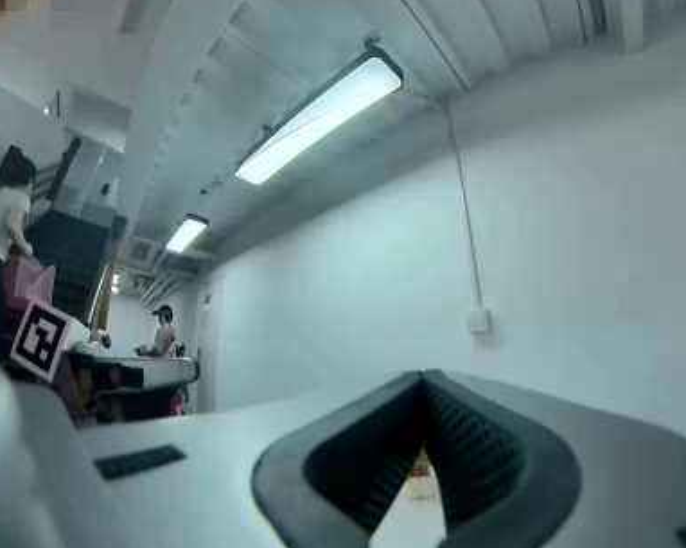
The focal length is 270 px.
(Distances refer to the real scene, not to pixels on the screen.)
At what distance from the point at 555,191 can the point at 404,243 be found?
30.06 inches

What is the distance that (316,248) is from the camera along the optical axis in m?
1.940

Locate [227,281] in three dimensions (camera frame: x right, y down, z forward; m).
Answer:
(-1.347, 0.100, 3.215)

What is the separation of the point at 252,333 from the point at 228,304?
72.9 cm

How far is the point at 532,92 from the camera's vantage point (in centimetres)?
89.9

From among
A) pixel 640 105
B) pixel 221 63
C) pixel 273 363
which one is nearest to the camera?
pixel 640 105

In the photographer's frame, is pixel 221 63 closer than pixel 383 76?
No

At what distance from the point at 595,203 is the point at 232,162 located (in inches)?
93.18

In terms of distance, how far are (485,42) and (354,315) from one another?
5.290 feet

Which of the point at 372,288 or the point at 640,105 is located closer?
the point at 640,105

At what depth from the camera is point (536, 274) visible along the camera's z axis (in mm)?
840

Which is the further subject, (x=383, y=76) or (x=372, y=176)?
(x=372, y=176)

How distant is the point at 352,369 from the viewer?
148.6 centimetres

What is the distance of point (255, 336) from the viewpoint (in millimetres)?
2406

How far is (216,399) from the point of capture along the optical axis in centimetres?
297.5

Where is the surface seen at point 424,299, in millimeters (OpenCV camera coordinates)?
(369, 122, 1211)

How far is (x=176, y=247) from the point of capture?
3062 millimetres

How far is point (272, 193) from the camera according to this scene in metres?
2.528

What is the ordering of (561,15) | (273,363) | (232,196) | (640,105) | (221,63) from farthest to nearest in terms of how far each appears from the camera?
1. (232,196)
2. (273,363)
3. (221,63)
4. (561,15)
5. (640,105)

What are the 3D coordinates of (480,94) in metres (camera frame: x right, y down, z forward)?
(0.697, -0.974, 1.127)

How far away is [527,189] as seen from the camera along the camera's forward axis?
897mm

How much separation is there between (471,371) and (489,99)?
4.402ft

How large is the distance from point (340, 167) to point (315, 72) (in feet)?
2.516
